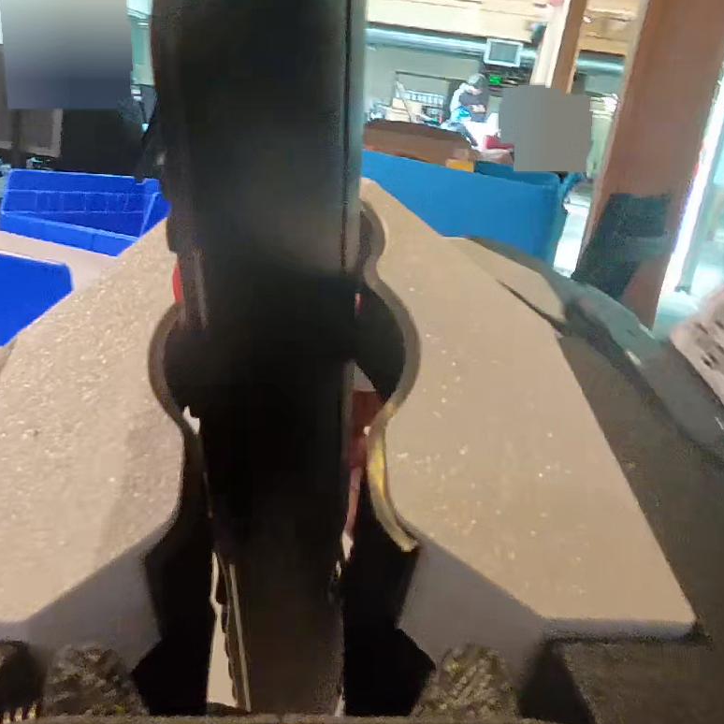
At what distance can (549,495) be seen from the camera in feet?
0.259

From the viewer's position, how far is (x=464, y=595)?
71 millimetres

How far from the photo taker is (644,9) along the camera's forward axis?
1.644m

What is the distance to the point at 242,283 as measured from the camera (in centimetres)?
9.5

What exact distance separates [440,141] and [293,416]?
1193 mm

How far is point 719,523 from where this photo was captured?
7.8 centimetres

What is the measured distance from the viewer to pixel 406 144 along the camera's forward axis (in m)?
1.224

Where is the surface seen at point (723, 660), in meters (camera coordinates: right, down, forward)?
(0.028, 0.023, 0.068)

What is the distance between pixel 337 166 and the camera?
0.089 meters

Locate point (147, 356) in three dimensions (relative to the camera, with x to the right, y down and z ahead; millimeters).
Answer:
(-27, -1, 90)

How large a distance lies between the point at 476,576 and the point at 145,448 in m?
0.035

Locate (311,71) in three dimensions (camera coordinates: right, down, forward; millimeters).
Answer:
(-6, -33, 80)

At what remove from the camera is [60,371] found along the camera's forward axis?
8.6 centimetres

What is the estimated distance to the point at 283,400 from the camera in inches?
4.27
